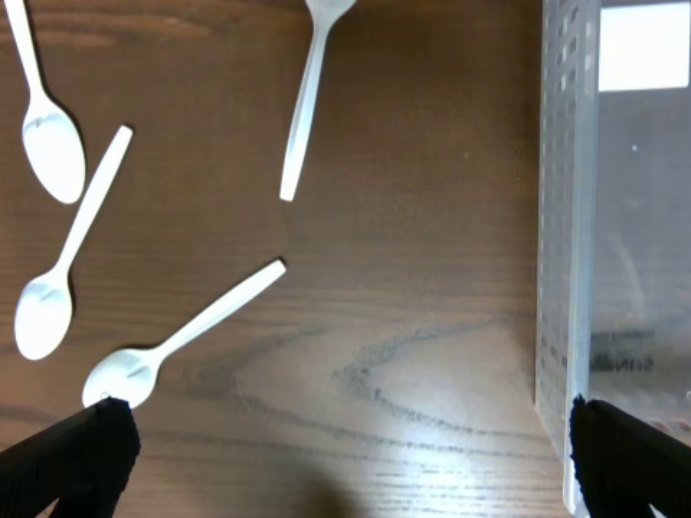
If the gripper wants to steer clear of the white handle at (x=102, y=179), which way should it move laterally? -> right
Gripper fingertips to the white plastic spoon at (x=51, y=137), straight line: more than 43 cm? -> no
